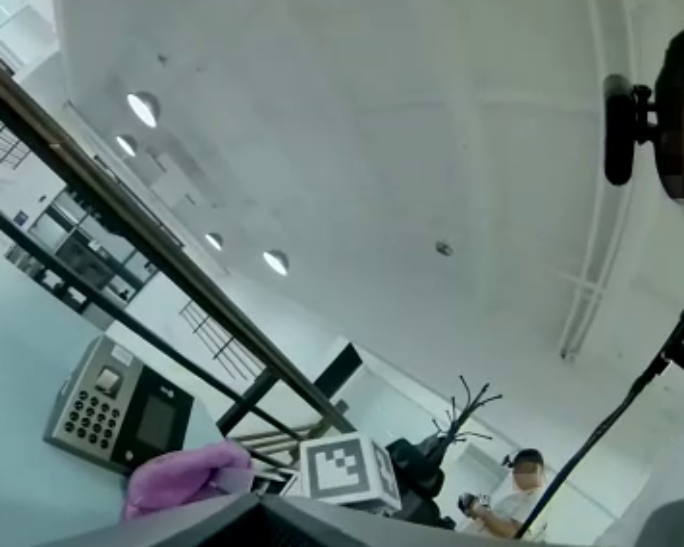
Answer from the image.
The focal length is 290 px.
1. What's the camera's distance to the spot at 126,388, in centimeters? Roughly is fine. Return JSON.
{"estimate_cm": 24}
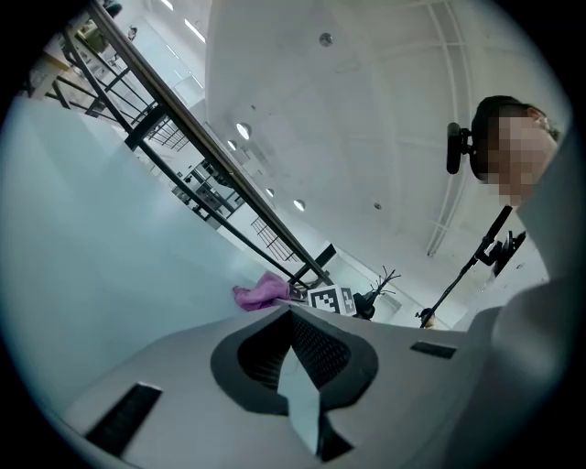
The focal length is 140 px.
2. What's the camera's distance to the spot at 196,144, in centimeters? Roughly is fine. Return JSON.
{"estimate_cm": 45}
